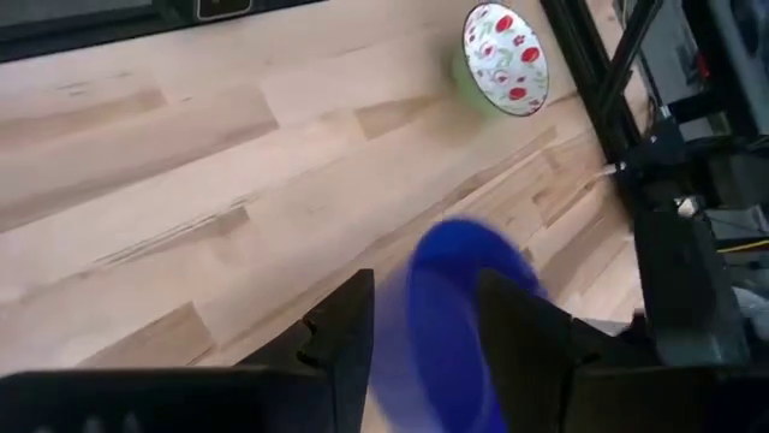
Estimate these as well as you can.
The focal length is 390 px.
How deep is the patterned bowl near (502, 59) relative to the fingertips, in the gripper's pointing direction?
15.2 inches
In which lateral direction, left or right, does the patterned bowl sit relative to the gripper?
right
